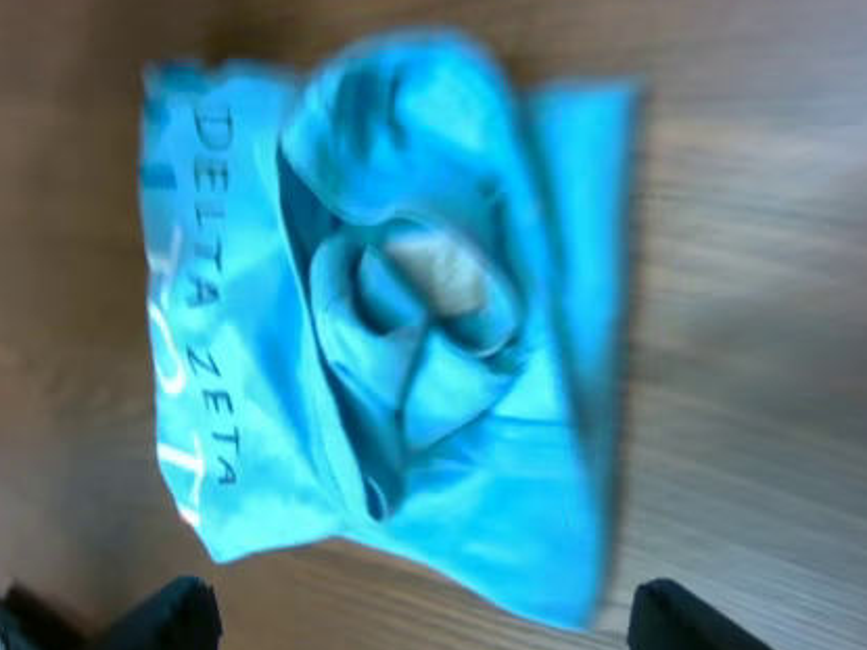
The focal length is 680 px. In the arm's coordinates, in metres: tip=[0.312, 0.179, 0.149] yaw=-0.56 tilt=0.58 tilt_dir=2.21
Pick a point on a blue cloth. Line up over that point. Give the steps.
Blue cloth: at (389, 387)
Spot straight below the gripper: (671, 383)
Error right in the image ≈ -0.074 m
Error up in the image ≈ 0.001 m
Image right, in the arm's axes = (cos(yaw), sin(yaw)) = (cos(-0.56), sin(-0.56)) = (0.847, -0.531)
Image up, in the arm's axes = (-sin(yaw), cos(yaw)) = (0.531, 0.847)
Move = error right * image right + error up * image up = -0.074 * (0.847, -0.531) + 0.001 * (0.531, 0.847) = (-0.062, 0.040) m
Goal = tip + move = (0.312, 0.179) + (-0.062, 0.040) = (0.250, 0.219) m
Distance to move = sqrt((-0.062)^2 + 0.040^2) = 0.074 m
Lined up before moving (within 0.02 m)? 0.074 >= 0.02, so no
